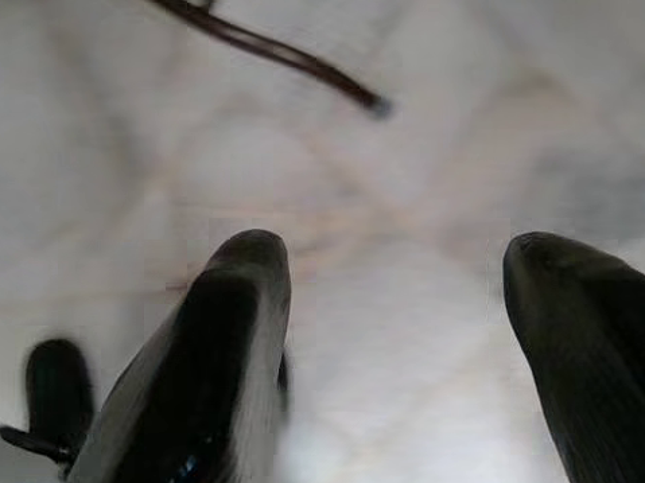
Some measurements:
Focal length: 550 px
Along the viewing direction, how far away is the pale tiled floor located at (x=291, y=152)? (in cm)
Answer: 63.8
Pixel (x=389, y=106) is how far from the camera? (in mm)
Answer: 665
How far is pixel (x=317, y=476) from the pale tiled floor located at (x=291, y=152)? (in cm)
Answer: 36.3
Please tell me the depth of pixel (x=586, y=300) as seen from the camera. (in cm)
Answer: 7.1
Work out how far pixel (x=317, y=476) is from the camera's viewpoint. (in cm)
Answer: 59.8
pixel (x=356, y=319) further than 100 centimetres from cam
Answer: no
